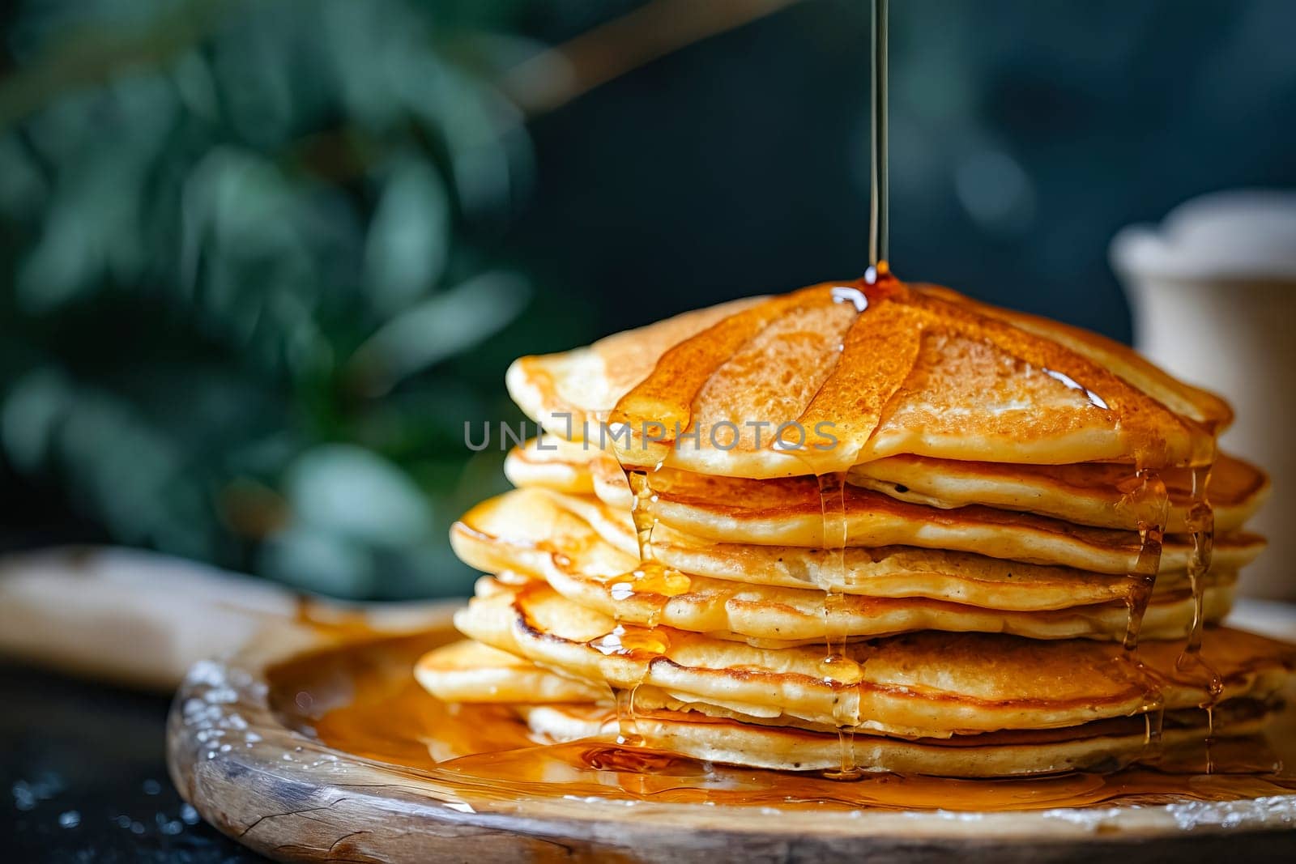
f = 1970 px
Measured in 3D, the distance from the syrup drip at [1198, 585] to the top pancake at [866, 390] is 62 mm.
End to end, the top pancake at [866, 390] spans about 111 mm.
